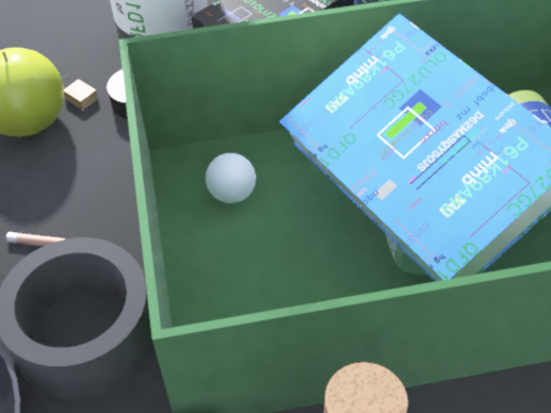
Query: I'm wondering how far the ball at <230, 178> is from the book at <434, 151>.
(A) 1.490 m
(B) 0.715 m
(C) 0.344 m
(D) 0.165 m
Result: (D) 0.165 m
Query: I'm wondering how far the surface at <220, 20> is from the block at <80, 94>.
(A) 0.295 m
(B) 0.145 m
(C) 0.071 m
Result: (B) 0.145 m
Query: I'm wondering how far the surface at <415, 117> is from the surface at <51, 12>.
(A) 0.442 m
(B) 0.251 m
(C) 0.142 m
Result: (A) 0.442 m
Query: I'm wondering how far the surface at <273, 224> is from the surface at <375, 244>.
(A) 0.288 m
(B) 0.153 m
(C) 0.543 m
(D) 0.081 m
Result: (D) 0.081 m
